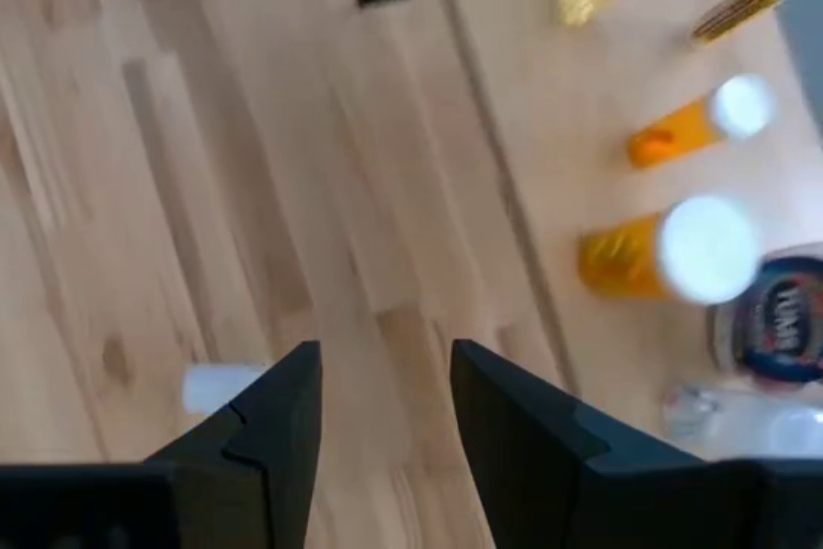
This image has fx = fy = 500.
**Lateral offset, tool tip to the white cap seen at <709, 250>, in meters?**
0.138 right

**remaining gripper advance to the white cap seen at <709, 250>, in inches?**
3.8

